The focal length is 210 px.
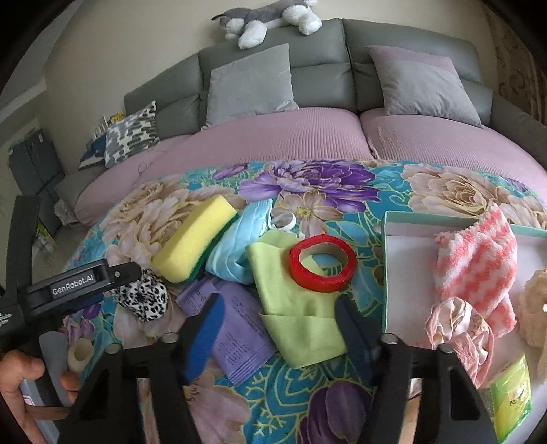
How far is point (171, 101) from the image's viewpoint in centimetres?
93.6

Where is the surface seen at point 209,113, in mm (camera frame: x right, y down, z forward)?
(-288, -541, 737)

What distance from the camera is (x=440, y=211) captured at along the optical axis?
197mm

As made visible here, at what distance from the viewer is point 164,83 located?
88.7 centimetres

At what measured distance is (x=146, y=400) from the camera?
0.390 feet

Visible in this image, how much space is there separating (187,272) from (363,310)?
14.9 centimetres

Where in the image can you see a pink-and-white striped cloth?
(478, 265)

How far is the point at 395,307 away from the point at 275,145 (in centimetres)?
40.8

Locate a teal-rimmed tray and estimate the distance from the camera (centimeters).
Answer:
(445, 219), 15.3 centimeters

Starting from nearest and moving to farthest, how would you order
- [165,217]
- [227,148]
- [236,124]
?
[165,217]
[227,148]
[236,124]

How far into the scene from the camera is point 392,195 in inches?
9.21

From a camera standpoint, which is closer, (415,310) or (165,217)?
(415,310)

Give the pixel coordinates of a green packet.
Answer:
[512,403]

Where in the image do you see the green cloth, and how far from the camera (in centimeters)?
(294, 300), 16.0 centimeters

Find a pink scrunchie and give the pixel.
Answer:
(459, 328)

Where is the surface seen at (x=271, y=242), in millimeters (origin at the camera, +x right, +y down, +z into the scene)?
(-5, 1, 193)

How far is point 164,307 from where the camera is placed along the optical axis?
0.607ft

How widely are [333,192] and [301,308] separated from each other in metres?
0.165

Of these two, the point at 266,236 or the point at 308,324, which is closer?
the point at 308,324

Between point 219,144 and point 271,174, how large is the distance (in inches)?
11.92

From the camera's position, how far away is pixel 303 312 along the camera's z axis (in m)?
0.152

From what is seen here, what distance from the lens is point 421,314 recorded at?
13.0 centimetres
